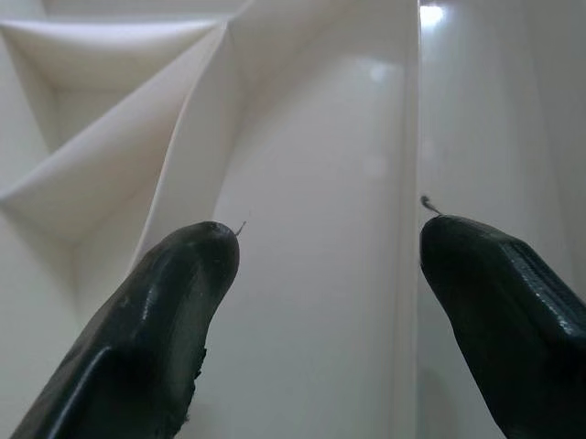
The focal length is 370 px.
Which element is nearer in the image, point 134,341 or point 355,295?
point 134,341

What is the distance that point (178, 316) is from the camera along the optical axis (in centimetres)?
6.3

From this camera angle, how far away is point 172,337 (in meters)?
0.061

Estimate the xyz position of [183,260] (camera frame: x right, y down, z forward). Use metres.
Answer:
(-0.022, 0.008, 0.072)

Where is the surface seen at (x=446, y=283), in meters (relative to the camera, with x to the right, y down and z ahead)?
(0.033, 0.014, 0.083)

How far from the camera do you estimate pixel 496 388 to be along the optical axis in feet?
0.224

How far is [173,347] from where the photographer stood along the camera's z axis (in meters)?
0.061

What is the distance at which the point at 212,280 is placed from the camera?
0.083m

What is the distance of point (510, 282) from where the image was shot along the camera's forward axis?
6.6 cm

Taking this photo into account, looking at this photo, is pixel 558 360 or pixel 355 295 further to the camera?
pixel 355 295

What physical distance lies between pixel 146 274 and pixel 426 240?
64 millimetres

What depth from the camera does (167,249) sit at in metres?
0.075

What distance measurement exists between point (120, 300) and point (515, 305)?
68 millimetres

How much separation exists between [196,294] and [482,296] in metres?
0.056

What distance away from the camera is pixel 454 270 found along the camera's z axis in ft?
0.261

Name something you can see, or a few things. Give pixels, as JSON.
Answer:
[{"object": "ribbed underside", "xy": [311, 165]}]

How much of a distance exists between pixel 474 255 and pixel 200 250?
2.19 inches
